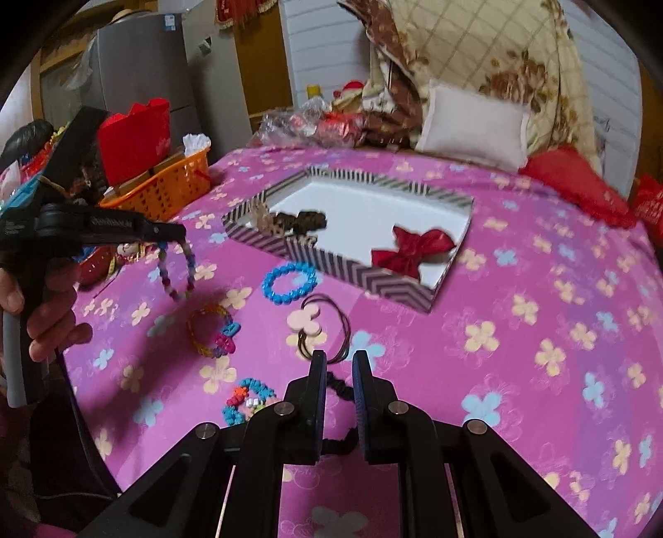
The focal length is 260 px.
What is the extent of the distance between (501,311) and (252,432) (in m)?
0.261

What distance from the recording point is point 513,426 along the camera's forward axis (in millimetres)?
146

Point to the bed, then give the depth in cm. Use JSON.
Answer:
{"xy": [518, 372], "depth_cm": 17.9}

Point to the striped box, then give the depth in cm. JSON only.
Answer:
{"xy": [331, 265], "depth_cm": 27.3}

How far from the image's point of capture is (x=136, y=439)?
0.525 feet

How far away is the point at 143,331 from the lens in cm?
26.0

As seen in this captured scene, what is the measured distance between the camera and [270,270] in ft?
1.029

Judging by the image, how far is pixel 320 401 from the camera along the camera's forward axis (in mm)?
81

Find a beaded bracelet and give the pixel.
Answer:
[177, 269]

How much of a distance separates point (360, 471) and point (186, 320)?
245 mm

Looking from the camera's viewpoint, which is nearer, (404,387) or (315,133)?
(404,387)

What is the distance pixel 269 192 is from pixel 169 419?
38.4cm

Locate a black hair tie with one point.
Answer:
[338, 383]

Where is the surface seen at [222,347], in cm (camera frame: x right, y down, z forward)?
(-10.9, 5.3, 23.0)

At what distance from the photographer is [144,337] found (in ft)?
0.828

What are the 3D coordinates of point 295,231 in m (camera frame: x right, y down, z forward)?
(-0.052, -0.086, 0.342)

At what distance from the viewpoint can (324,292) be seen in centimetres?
27.6

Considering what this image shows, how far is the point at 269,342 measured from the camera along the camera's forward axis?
0.235 metres

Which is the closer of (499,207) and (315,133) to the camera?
(499,207)

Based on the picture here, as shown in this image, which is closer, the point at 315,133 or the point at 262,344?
the point at 262,344

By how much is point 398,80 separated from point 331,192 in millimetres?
705
